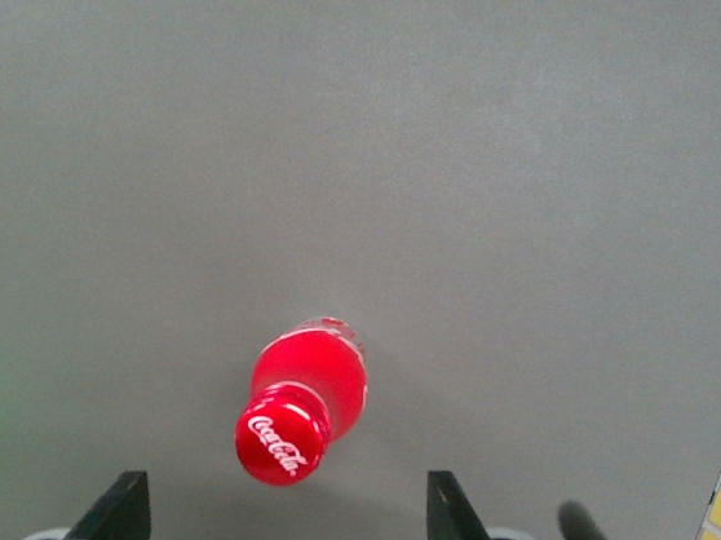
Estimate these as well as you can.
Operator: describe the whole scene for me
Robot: A red Coca-Cola bottle is on a plain grey surface, seen from above with its cap toward the camera. Dark gripper fingers poke in along the bottom edge. A bit of something yellow and white shows in the bottom right corner.
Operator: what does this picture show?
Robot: A wrist camera view of a red Coca-Cola bottle on a grey surface, with dark gripper fingers at the bottom edge.
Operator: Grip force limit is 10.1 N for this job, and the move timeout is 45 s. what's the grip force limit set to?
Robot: 10.1 N
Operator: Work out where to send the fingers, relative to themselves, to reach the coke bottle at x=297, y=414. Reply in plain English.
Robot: Expressed in the hand's own frame, the displacement to the coke bottle at x=297, y=414 is 0.6 cm right, 2.9 cm up and 2.1 cm back.
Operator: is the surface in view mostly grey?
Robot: Yes, it's a plain grey surface.
